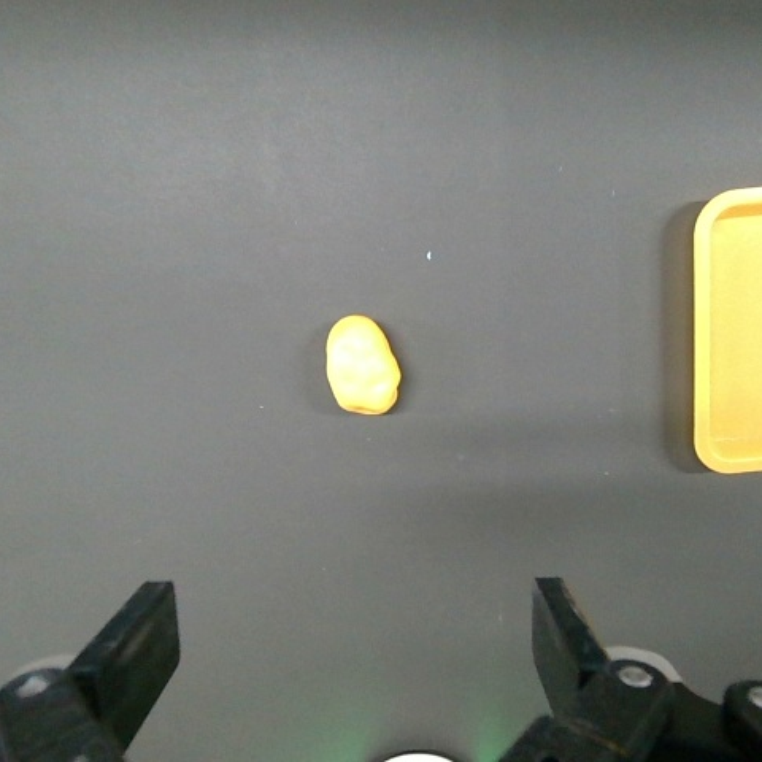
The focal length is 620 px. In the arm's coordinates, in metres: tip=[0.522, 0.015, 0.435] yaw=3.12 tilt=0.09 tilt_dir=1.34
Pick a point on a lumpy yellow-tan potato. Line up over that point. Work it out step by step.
Lumpy yellow-tan potato: at (364, 373)
Spot straight below the gripper: (392, 378)
Error right in the image: about -0.025 m
Error up in the image: about 0.006 m
Image right, in the arm's axes = (cos(yaw), sin(yaw)) = (cos(3.12), sin(3.12)) = (-1.000, 0.022)
Image up, in the arm's axes = (-sin(yaw), cos(yaw)) = (-0.022, -1.000)
Move = error right * image right + error up * image up = -0.025 * (-1.000, 0.022) + 0.006 * (-0.022, -1.000) = (0.025, -0.007) m
New position = tip + move = (0.522, 0.015) + (0.025, -0.007) = (0.547, 0.008) m
Distance to move = sqrt(0.025^2 + (-0.007)^2) = 0.026 m
Already lined up (within 0.02 m)? 0.026 >= 0.02, so no
